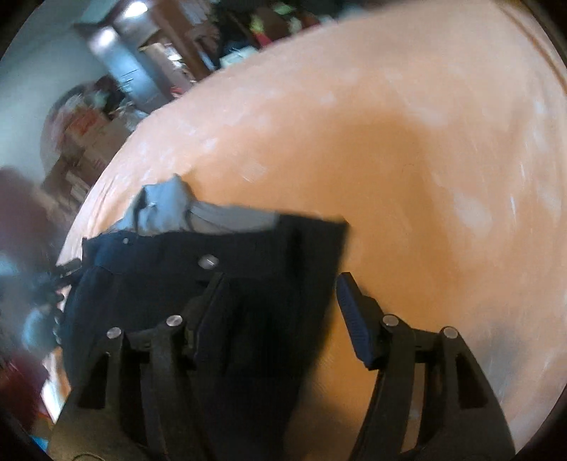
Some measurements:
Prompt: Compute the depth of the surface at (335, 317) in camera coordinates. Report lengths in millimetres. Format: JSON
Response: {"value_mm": 128}

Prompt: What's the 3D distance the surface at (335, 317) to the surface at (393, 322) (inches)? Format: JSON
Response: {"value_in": 2.3}

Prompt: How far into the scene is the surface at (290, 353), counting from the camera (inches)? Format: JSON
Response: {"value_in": 4.8}

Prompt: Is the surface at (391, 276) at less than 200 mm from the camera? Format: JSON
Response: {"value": true}

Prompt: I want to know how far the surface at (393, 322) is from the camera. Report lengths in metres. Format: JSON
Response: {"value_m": 0.073}

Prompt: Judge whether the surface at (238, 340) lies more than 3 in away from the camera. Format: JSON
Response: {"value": true}

